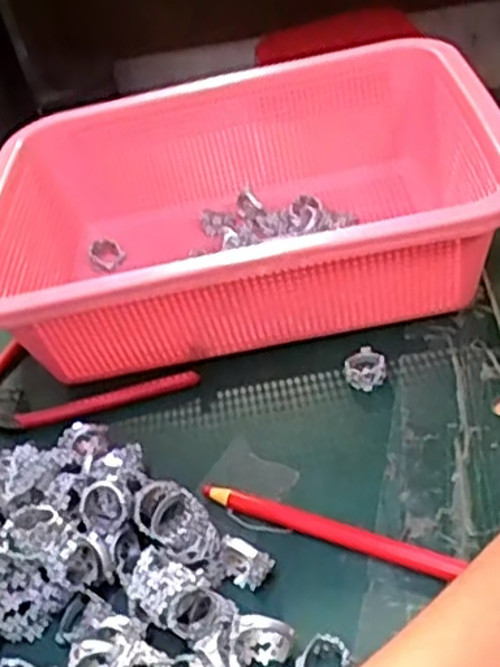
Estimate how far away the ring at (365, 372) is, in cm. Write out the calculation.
Edge pixels: (365, 346), (365, 393)
Physical span ≈ 2.5 cm
Apparent span = 393 - 346 = 47 px
Focal length ≈ 830 px
Depth = focal length × physical span / apparent span = 830 × 2.5 / 47 = 44.1 cm
